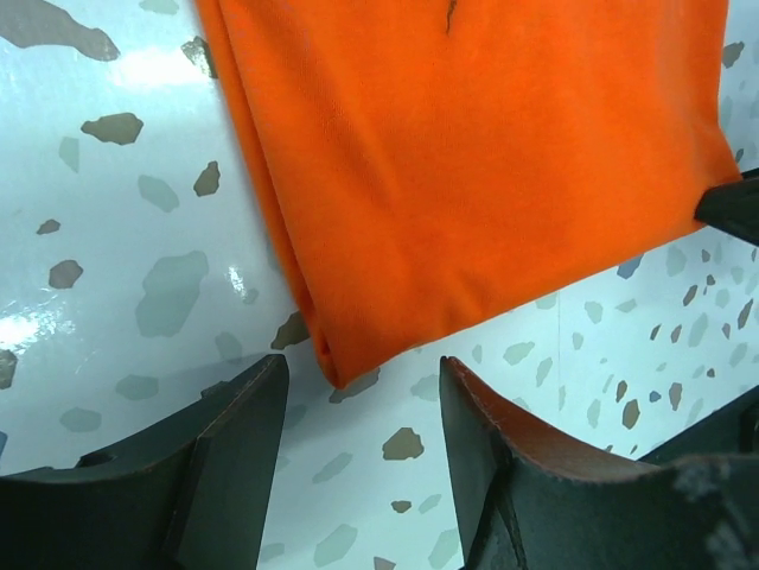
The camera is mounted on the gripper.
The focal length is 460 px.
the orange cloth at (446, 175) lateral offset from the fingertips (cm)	right 2.7
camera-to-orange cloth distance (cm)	14.6
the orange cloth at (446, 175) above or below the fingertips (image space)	above
